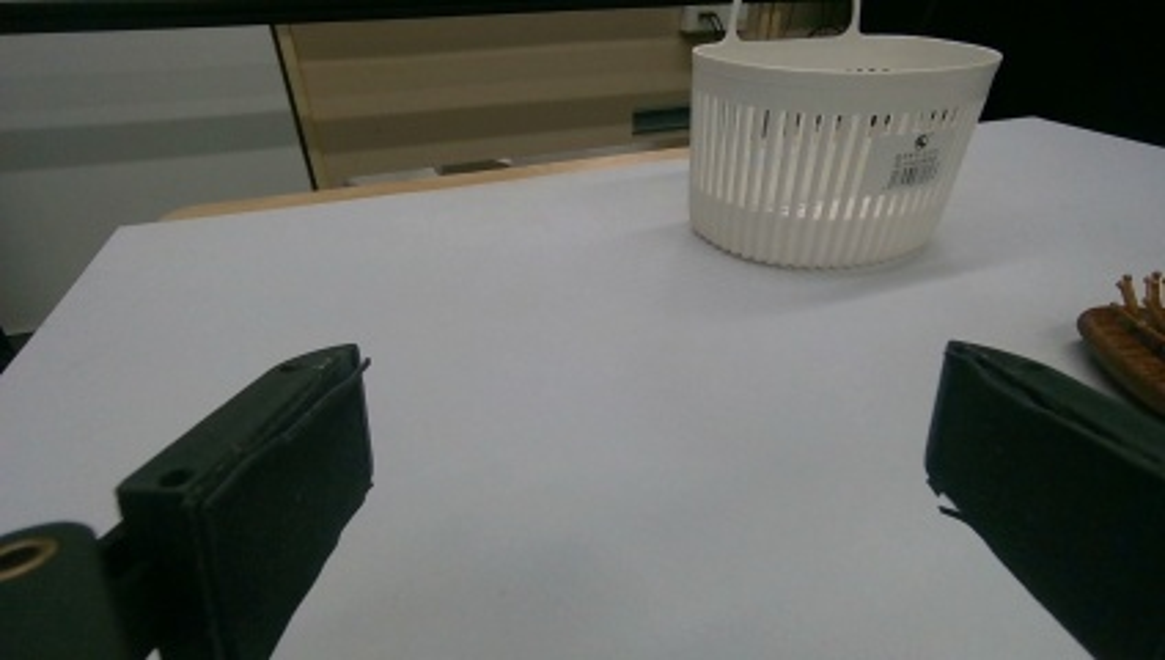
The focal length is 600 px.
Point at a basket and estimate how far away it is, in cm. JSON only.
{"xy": [839, 152], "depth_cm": 28.2}
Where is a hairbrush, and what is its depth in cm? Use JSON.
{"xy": [1127, 353], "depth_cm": 22.6}
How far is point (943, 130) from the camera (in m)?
0.29
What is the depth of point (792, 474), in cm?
19.9
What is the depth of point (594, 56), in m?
1.44
